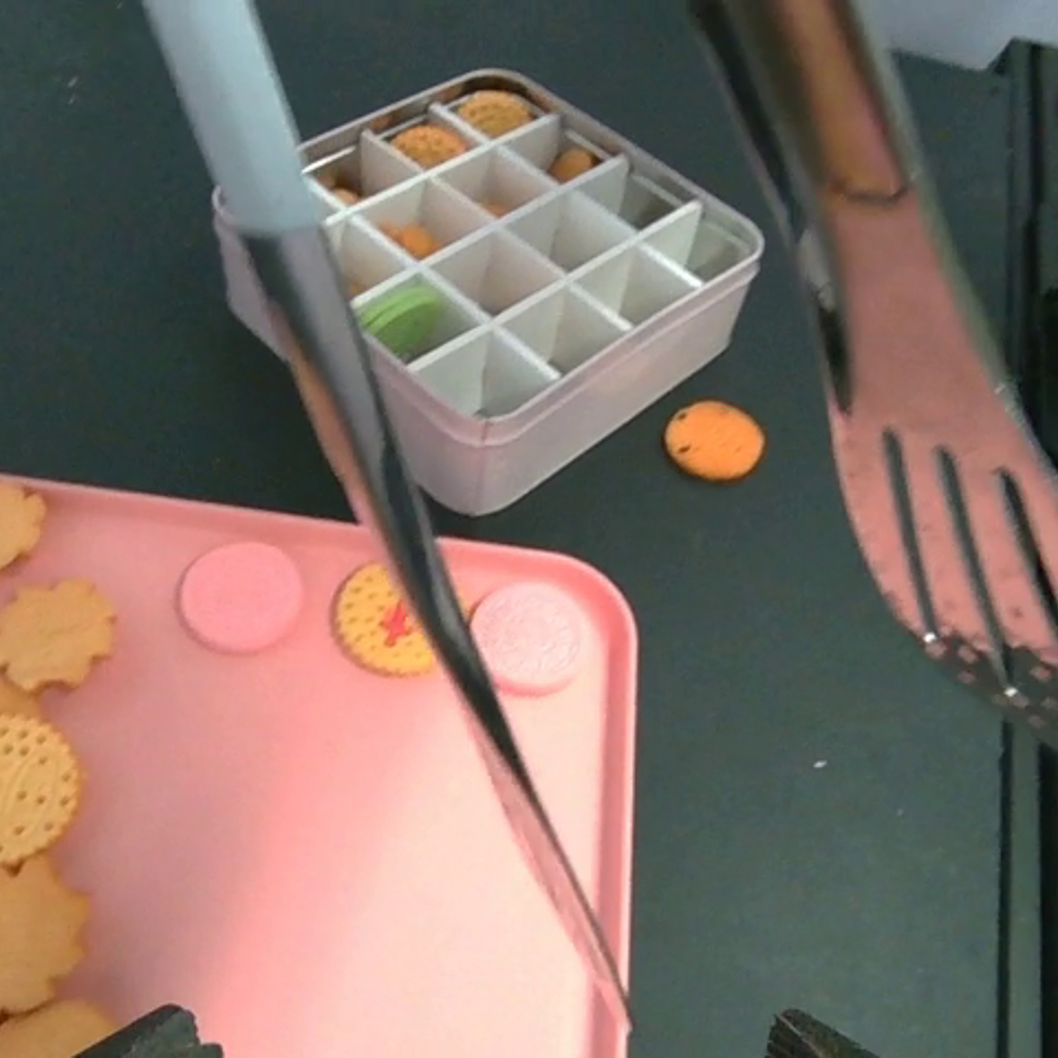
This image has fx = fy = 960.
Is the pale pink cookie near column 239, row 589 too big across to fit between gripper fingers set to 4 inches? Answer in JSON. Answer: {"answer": false}
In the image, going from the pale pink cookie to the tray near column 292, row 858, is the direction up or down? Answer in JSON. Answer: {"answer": "down"}
